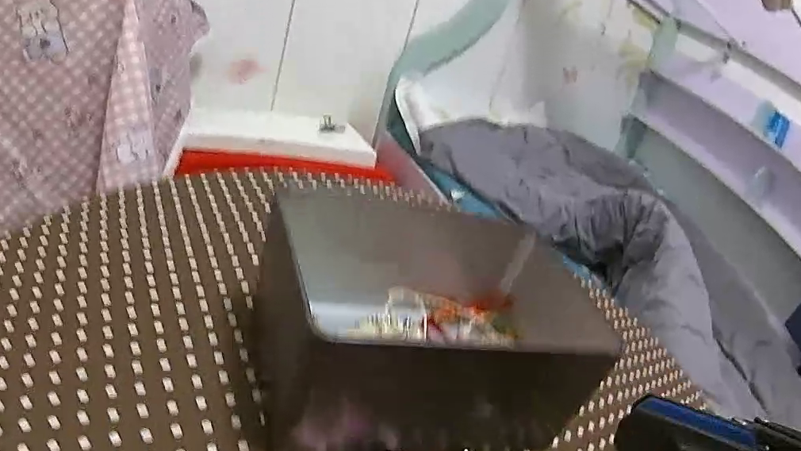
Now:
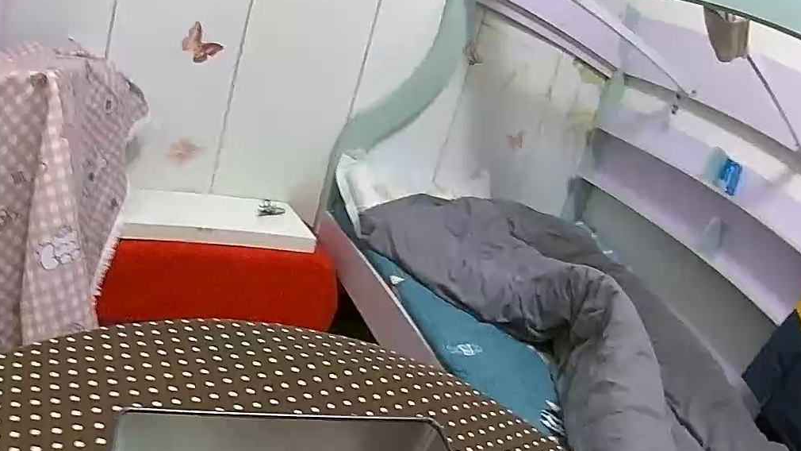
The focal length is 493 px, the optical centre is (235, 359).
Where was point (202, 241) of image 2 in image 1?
[266, 153]
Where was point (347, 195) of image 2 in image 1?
[407, 115]
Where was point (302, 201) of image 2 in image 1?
[362, 119]
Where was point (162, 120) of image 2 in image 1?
[221, 39]
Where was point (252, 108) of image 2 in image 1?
[312, 29]
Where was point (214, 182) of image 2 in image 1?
[275, 99]
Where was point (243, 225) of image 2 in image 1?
[304, 139]
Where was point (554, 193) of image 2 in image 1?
[608, 129]
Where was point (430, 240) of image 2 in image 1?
[488, 160]
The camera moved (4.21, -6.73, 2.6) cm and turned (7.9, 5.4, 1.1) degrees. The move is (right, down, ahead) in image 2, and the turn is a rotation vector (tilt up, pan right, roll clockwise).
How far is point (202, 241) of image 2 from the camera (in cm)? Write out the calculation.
In image 1: (266, 153)
Lens distortion: too large to triangulate
Depth ≈ 131.9 cm
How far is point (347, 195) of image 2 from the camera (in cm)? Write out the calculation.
In image 1: (407, 115)
Lens distortion: too large to triangulate
Depth ≈ 143.4 cm
